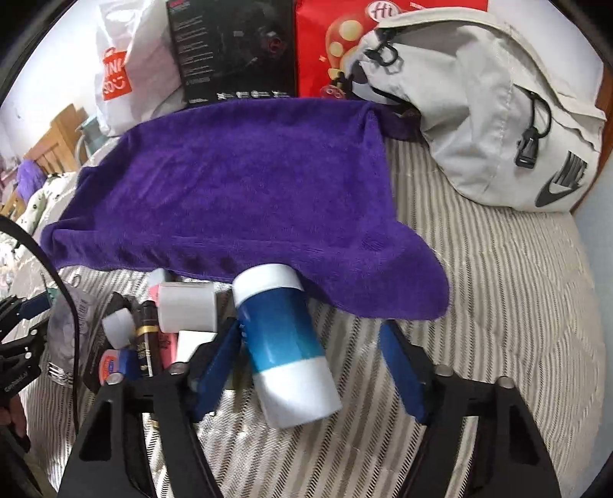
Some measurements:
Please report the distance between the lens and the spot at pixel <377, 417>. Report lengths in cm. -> I'd estimate 10.1 centimetres.
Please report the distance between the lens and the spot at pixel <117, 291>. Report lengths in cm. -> I'd estimate 14.0 centimetres.
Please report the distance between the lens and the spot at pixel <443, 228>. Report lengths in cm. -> I'd estimate 16.8 centimetres.
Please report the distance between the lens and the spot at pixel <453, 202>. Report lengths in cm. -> I'd estimate 18.4 centimetres.
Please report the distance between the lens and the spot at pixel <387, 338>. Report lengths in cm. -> I'd estimate 9.7 centimetres.
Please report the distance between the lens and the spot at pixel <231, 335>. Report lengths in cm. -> I'd estimate 9.5 centimetres.
